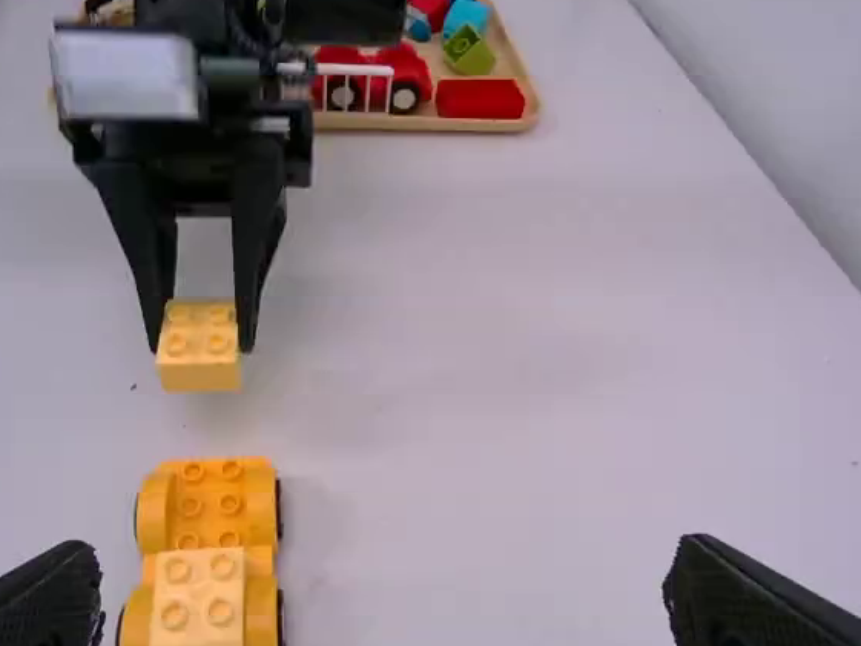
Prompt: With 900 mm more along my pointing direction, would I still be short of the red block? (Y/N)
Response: N

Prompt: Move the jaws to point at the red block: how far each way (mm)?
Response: 74 mm right / 44 mm up

